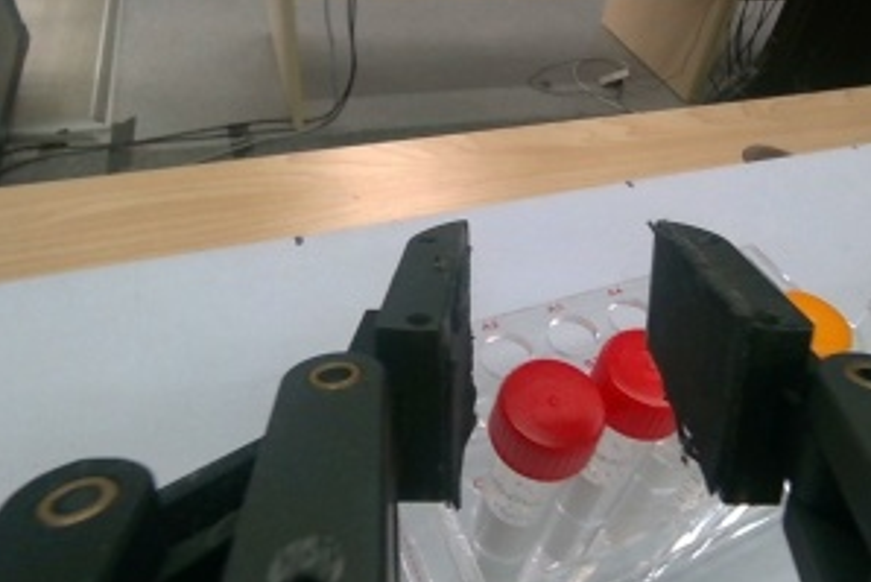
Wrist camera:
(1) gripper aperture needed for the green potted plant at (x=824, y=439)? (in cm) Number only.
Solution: not in this picture
(2) Point to a red-capped tube, then give the depth in cm.
Solution: (x=548, y=422), 11.4 centimetres
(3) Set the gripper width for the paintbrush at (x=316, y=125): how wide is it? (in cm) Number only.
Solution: no paintbrush in view
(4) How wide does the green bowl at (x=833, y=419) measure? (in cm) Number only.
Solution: green bowl not visible
